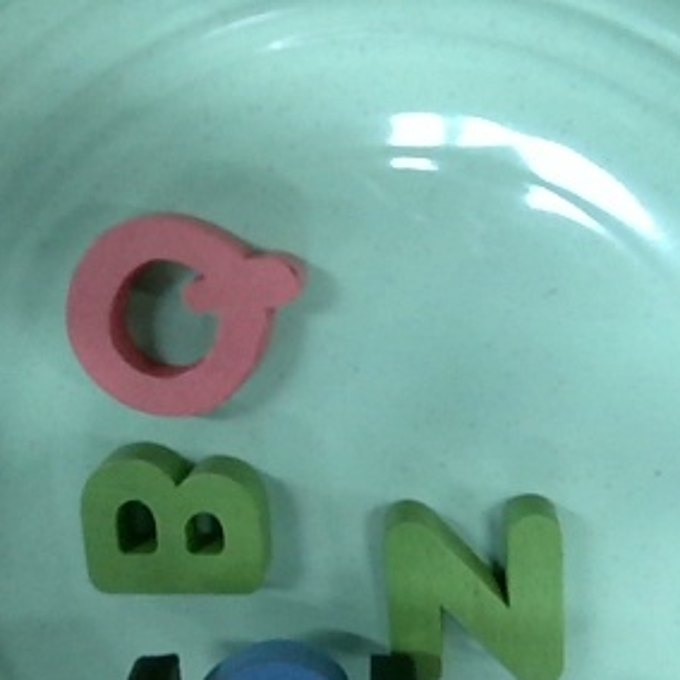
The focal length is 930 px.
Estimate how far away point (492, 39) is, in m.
0.14
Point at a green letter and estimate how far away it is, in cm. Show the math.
Location: (511, 609)
Opposite edges: (388, 595), (560, 589)
Size in the image = sqrt((560 - 388)^2 + (595 - 589)^2) = 172 px
True size: about 2.8 cm
Depth = focal length * true size / size in the image = 930 * 2.8 / 172 = 15.1 cm
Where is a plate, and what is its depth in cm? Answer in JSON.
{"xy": [671, 255], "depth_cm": 14.3}
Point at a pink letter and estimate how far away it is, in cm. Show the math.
Location: (240, 281)
Opposite edges: (73, 275), (261, 352)
Size in the image = sqrt((261 - 73)^2 + (352 - 275)^2) = 203 px
True size: about 3.2 cm
Depth = focal length * true size / size in the image = 930 * 3.2 / 203 = 14.7 cm
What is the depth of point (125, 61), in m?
0.14
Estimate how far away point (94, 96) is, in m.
0.14
